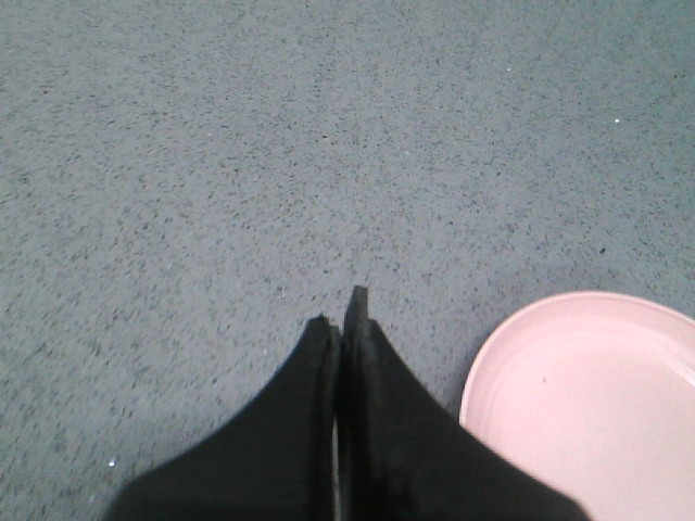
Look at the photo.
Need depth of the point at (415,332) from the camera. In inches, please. 12.6 in or so.
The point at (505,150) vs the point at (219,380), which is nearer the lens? The point at (219,380), by the look of it.
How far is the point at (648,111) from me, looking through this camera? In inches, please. 18.4 in, roughly.
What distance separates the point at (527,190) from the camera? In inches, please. 15.7 in, roughly.
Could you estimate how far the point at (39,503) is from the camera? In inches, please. 9.8 in.
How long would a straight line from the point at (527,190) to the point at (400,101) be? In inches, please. That's roughly 4.9 in.
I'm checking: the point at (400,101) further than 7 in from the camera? Yep.
